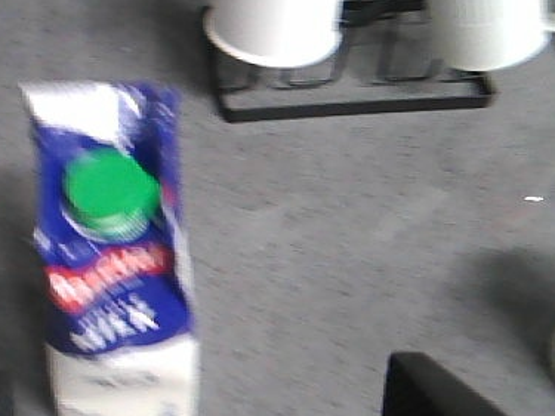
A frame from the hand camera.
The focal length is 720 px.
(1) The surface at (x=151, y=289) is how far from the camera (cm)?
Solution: Roughly 31.4 centimetres.
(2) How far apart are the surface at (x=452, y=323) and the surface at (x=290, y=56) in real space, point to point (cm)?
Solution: Roughly 21.1 centimetres.
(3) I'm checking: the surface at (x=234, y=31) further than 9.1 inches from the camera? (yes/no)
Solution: Yes.
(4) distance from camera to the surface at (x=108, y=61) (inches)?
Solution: Roughly 23.8 inches.
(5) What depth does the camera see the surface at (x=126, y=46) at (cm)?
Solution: Roughly 62.0 centimetres.
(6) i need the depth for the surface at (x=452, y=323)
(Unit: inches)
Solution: Roughly 19.4 inches.
